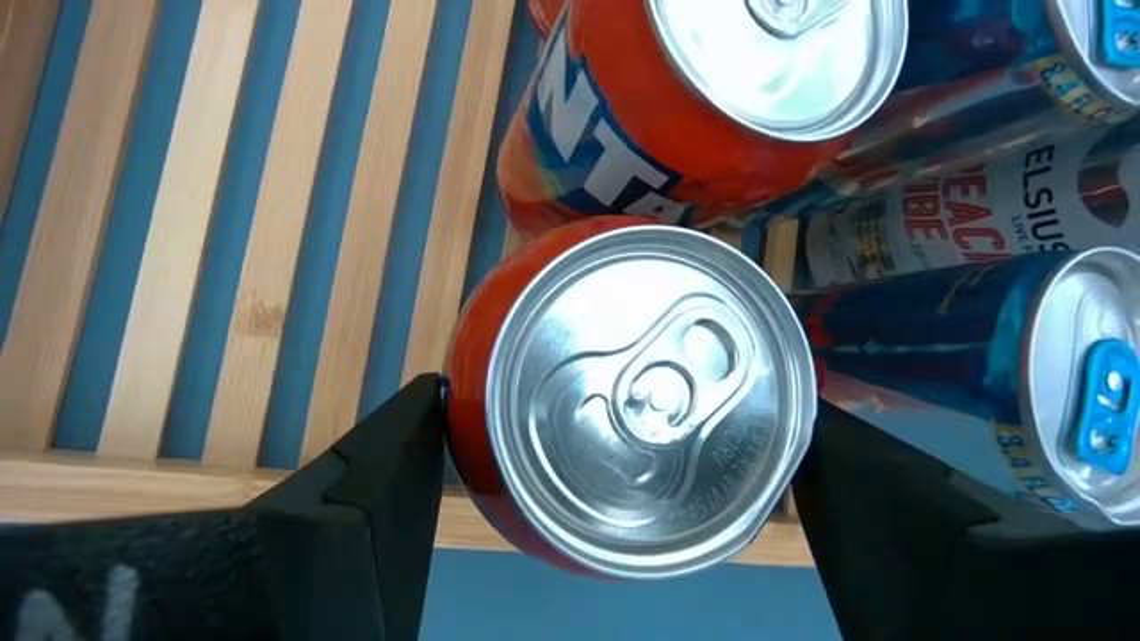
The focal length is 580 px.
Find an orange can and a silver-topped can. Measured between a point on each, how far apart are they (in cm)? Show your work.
Orange can: at (695, 105), depth ≈ 9.8 cm
Silver-topped can: at (631, 374), depth ≈ 8.5 cm
Difference across the image ≈ 4.6 cm
Depth difference = 9.8 - 8.5 = 1.3 cm
Total distance = √(difference across the image² + depth difference²) = √(4.6² + 1.3²) = 4.8 cm
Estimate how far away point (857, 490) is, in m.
0.08
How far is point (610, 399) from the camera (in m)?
0.08
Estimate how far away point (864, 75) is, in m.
0.10
